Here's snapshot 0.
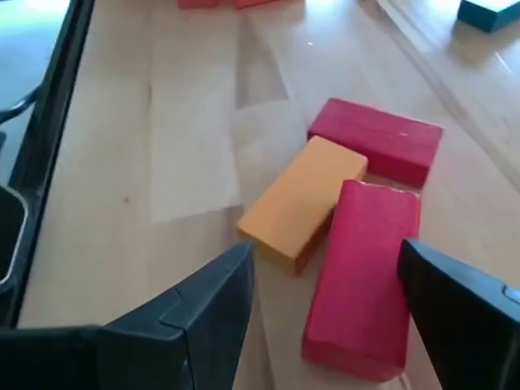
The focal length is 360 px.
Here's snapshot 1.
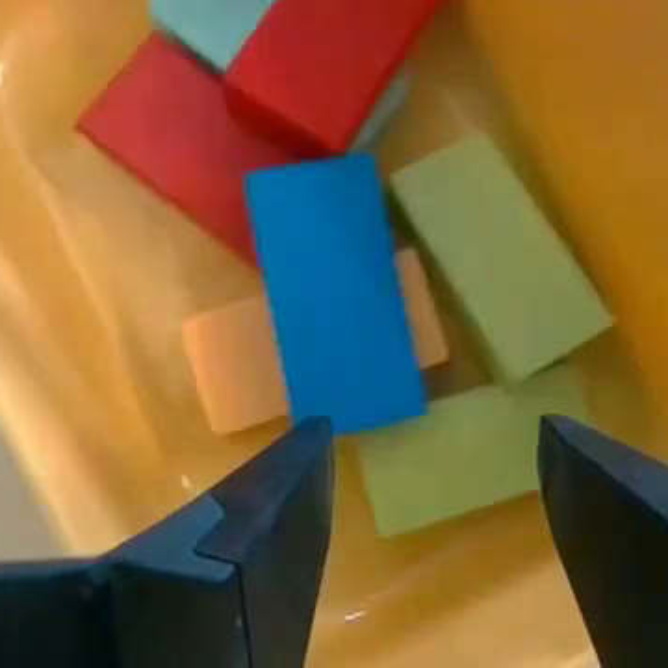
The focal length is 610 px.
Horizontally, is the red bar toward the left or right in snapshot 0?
right
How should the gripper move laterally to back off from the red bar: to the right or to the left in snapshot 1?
right
